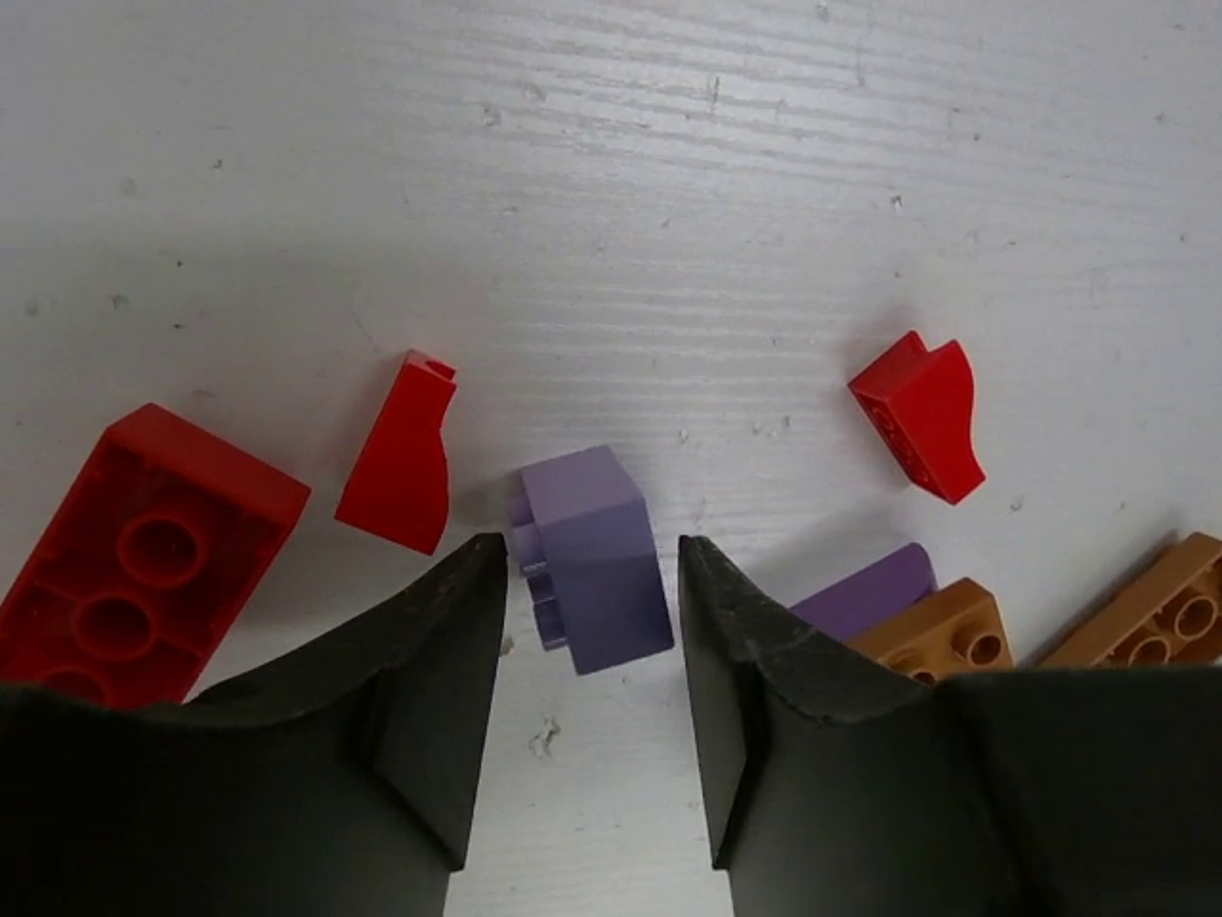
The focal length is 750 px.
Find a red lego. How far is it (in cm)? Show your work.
Location: (913, 392)
Opposite edges: (892, 348), (981, 481)
Size in pixels = sqrt((981 - 892)^2 + (481 - 348)^2) = 160 px
Real size ≈ 3.5 cm
Depth = focal length * real size / size in pixels = 750 * 3.5 / 160 = 16.4 cm
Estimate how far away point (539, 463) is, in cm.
15.4
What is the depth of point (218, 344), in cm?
13.5
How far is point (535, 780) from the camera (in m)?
0.178
